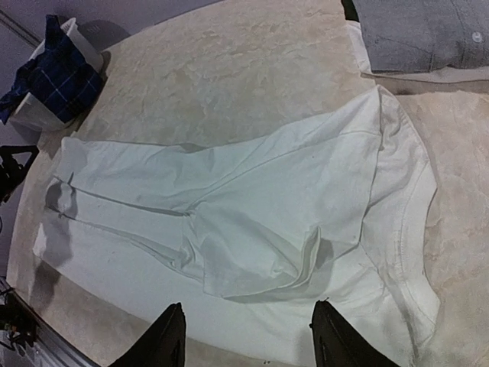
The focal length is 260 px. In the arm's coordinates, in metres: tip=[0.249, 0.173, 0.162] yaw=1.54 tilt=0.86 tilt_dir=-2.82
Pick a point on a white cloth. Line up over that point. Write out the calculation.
White cloth: at (359, 156)
Going straight down, the gripper lands at: (310, 290)
Offset right in the picture ≈ 0.064 m
Offset up in the picture ≈ 0.128 m
Picture right, in the arm's axes = (cos(yaw), sin(yaw)) = (cos(1.54), sin(1.54)) = (0.031, 1.000)
Picture up, in the arm's axes = (-sin(yaw), cos(yaw)) = (-1.000, 0.031)
Move = offset right × picture right + offset up × picture up = 0.064 × (0.031, 1.000) + 0.128 × (-1.000, 0.031) = (-0.126, 0.068) m
Goal = tip + move = (0.249, 0.173) + (-0.126, 0.068) = (0.123, 0.241) m
Length of the move = √((-0.126)² + 0.068²) = 0.143 m
Already lined up (within 0.02 m)? 0.143 ≥ 0.02, so no
